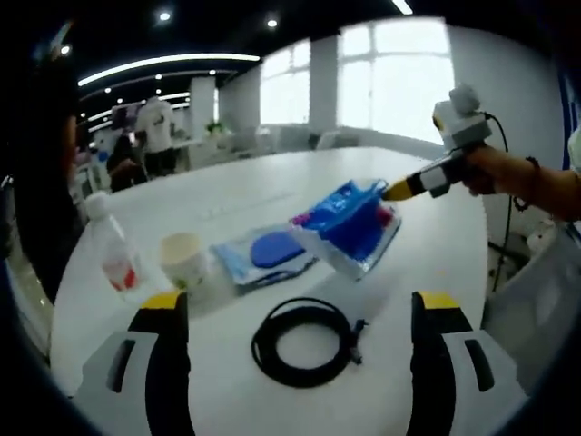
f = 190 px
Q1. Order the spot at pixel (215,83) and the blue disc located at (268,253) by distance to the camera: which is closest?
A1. blue disc located at (268,253)

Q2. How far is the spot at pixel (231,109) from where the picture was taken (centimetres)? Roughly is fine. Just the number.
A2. 516

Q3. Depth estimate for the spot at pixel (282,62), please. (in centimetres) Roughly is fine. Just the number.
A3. 318

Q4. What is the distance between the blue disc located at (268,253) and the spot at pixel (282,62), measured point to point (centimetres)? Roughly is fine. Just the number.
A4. 439

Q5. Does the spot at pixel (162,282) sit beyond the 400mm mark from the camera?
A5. no

